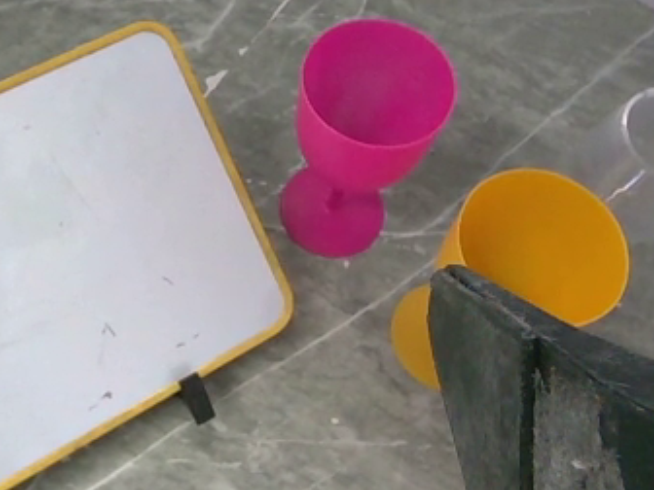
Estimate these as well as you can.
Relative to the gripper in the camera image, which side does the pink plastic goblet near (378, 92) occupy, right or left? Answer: right
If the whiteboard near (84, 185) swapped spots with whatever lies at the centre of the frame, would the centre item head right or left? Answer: left
